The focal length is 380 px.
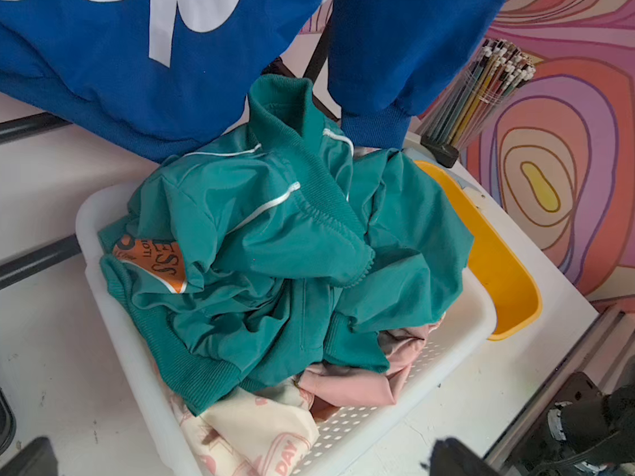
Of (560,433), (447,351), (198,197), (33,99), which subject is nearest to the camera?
(198,197)

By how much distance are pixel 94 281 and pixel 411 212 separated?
0.310 metres

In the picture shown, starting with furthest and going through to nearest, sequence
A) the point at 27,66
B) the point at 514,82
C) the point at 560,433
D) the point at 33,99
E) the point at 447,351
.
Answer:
the point at 514,82 > the point at 560,433 > the point at 447,351 > the point at 33,99 > the point at 27,66

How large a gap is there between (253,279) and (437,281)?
0.171 meters

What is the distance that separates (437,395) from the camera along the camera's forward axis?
0.472m

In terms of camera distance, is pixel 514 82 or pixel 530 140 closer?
pixel 514 82

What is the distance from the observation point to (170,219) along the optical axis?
0.241 metres

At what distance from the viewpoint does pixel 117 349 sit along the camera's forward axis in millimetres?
233

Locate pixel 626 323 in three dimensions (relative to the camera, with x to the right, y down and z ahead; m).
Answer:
(0.481, 0.130, 0.728)

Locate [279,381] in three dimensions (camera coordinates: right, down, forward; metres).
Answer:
(-0.031, 0.102, 0.285)

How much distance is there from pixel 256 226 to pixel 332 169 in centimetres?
11.0

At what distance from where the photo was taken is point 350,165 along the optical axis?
33.5 cm

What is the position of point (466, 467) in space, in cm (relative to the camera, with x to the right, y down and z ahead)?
(3.0, 4.6, 8.9)

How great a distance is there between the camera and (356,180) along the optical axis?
38.7cm

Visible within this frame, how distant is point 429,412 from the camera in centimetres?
45.5

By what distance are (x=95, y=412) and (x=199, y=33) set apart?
0.300 m

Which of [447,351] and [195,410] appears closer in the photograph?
[195,410]

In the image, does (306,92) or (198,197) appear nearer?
(198,197)

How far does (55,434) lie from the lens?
26.8cm

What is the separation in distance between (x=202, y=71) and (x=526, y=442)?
0.508m

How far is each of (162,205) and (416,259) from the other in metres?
0.200

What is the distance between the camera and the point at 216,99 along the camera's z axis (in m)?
0.309

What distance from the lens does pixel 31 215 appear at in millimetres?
347
